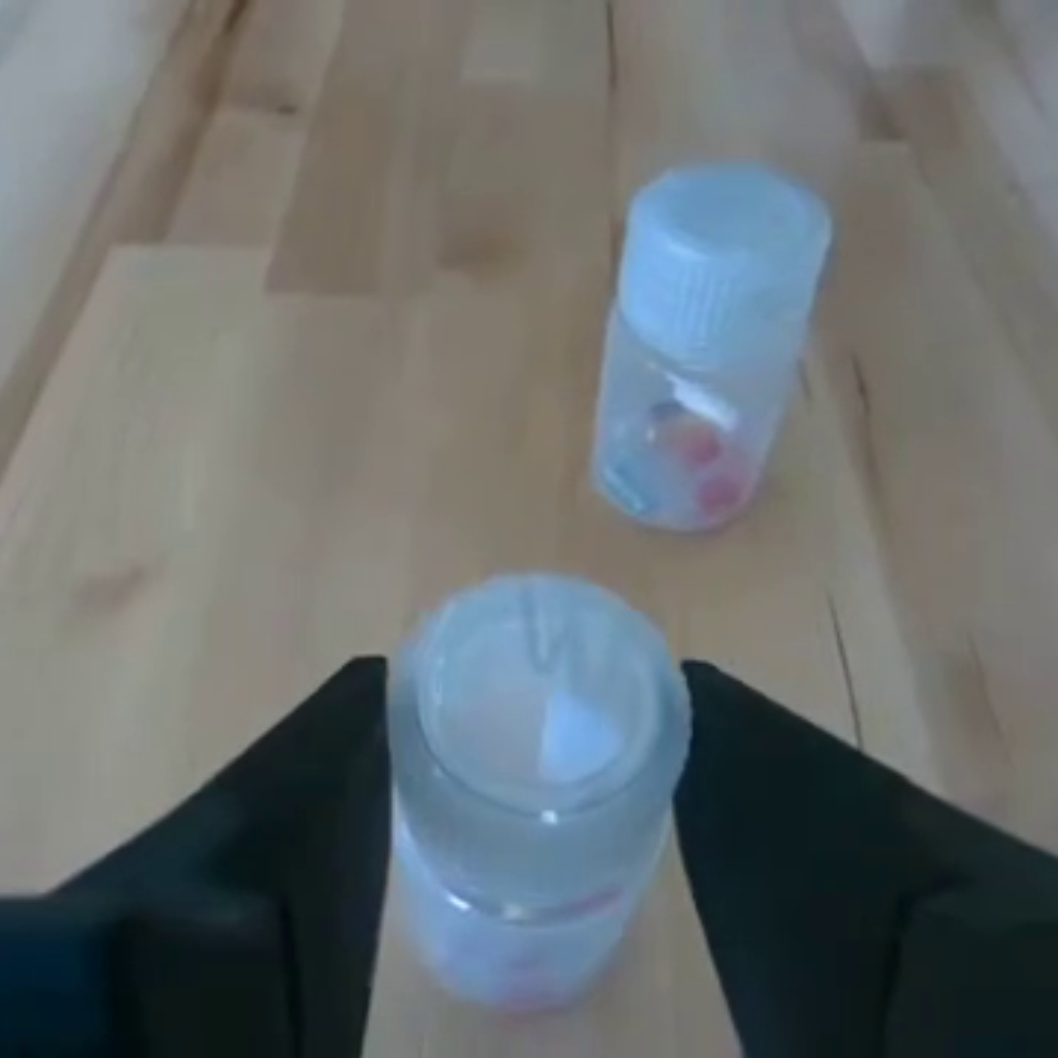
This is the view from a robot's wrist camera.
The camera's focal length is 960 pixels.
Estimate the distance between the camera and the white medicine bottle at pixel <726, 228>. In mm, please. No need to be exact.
It's 171 mm away.
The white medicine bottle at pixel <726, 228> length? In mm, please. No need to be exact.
I'd put the white medicine bottle at pixel <726, 228> at 76 mm.
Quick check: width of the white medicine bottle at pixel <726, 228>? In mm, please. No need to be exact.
roughly 37 mm
